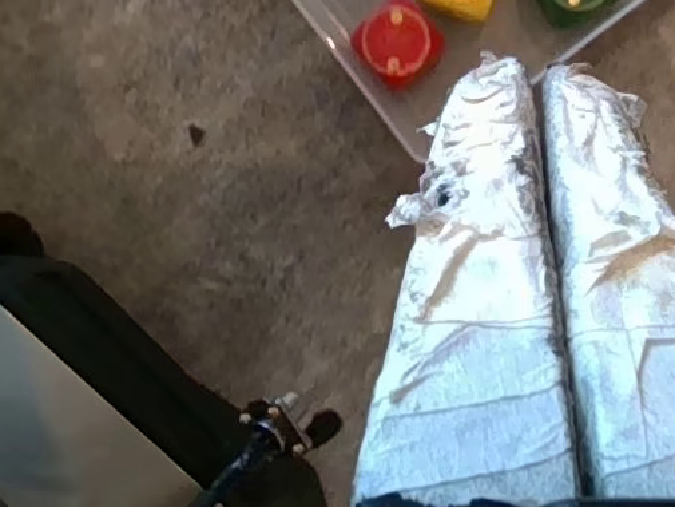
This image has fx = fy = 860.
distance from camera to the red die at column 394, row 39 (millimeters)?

570 mm

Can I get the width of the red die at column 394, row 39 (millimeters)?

50 mm

